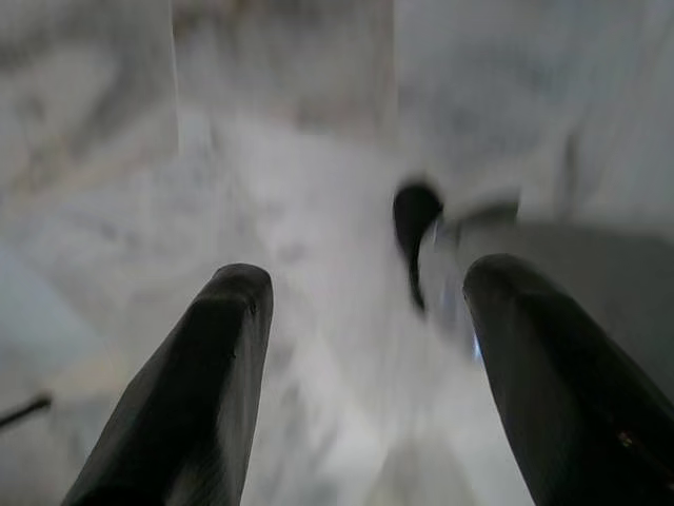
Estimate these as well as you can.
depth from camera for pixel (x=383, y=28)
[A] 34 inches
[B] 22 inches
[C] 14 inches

[B] 22 inches

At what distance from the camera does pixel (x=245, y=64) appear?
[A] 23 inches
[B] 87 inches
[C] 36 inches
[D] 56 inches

[A] 23 inches

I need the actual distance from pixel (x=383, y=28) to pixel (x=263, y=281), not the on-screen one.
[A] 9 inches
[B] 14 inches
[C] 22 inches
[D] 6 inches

[C] 22 inches

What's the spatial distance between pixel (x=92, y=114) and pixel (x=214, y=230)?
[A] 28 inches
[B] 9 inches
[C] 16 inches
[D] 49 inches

[B] 9 inches

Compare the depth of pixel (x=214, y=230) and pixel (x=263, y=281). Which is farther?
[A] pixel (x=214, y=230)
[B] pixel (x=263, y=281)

[A] pixel (x=214, y=230)

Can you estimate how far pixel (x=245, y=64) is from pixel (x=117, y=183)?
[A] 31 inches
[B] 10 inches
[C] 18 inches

[B] 10 inches

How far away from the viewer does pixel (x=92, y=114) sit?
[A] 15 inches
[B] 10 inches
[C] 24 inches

[C] 24 inches

